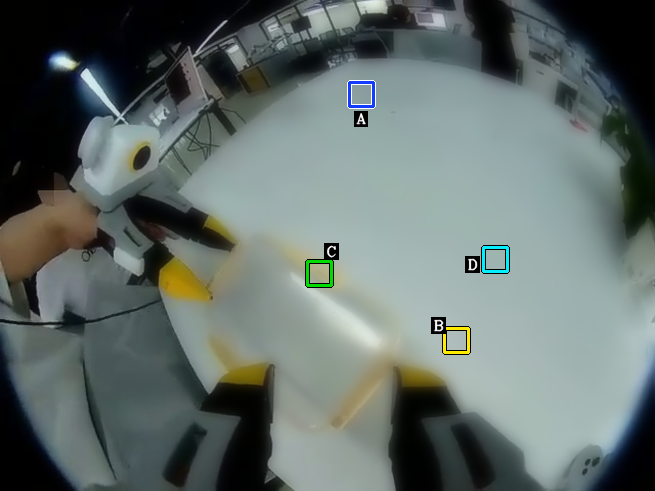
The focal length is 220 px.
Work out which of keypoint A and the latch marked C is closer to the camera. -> the latch marked C
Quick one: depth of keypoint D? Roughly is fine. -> 19cm
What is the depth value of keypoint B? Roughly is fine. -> 17cm
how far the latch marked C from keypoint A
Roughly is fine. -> 51cm
